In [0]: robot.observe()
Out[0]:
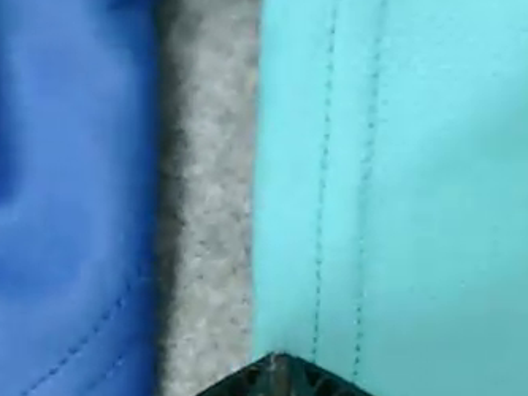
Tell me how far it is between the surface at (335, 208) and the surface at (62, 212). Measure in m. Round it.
0.04 metres

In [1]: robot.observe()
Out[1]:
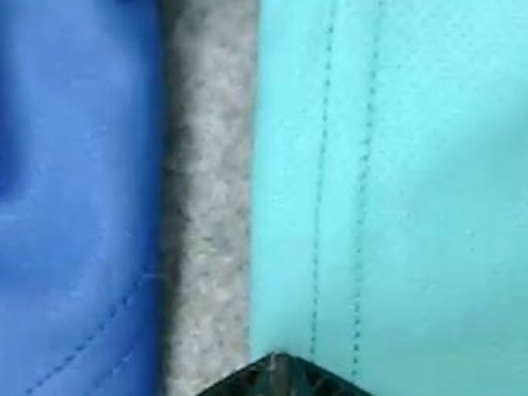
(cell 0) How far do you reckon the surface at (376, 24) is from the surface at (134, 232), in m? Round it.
0.05 metres

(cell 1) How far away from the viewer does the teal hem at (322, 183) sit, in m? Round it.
0.11 metres

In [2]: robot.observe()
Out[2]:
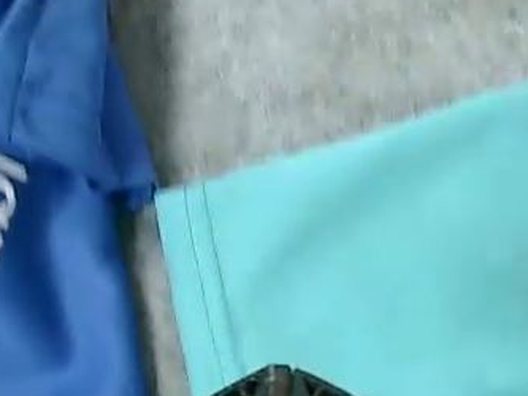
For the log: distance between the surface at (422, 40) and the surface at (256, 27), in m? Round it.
0.06 metres

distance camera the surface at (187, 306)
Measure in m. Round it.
0.24 metres

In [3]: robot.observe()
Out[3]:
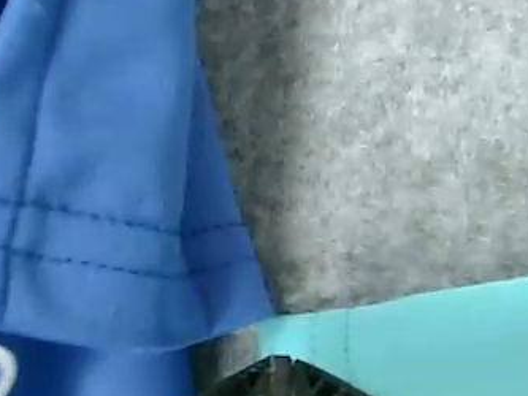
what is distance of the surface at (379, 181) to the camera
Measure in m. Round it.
0.14 metres

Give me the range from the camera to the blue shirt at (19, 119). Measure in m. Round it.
0.10 metres

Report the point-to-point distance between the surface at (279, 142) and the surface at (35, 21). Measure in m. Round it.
0.06 metres

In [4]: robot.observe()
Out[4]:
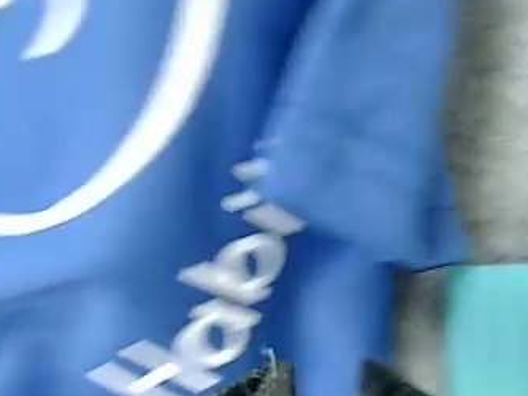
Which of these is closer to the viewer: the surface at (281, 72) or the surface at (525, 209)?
The surface at (281, 72)

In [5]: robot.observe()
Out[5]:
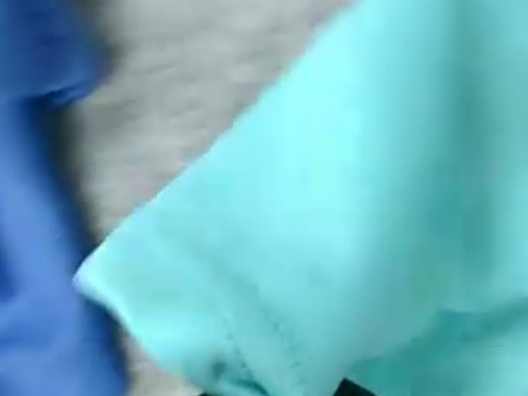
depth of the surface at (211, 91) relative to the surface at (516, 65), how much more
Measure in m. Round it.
0.03 metres

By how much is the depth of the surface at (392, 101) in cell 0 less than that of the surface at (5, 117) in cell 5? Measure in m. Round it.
0.08 metres

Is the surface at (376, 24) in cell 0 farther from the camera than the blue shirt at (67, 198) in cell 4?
No

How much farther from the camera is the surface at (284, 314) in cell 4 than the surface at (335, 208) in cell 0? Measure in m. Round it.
0.04 metres

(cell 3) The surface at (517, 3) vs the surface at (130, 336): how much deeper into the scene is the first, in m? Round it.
0.03 metres

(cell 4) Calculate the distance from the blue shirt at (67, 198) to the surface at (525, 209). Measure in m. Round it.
0.10 metres

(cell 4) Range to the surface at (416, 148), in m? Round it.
0.14 metres

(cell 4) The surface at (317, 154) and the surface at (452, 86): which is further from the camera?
The surface at (452, 86)

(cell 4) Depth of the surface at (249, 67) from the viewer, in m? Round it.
0.13 metres

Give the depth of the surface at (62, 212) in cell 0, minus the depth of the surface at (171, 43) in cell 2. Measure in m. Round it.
-0.16 metres

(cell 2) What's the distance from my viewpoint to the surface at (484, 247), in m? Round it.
0.23 metres

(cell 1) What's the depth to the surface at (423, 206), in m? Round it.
0.11 metres

